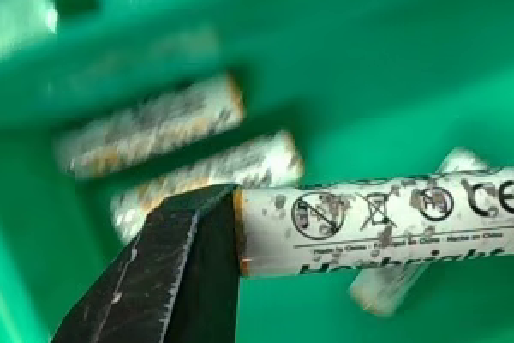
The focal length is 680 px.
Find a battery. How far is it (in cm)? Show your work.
Position in the image: (394, 227)
Opposite edges: (390, 181), (396, 265)
Apparent size = √((396 − 390)² + (265 − 181)²) = 84 px
Physical size ≈ 1.3 cm
Depth = focal length × physical size ÷ apparent size = 680 × 1.3 ÷ 84 = 10.5 cm
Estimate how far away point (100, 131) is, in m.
0.143
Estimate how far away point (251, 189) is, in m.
0.113
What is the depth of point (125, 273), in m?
0.073
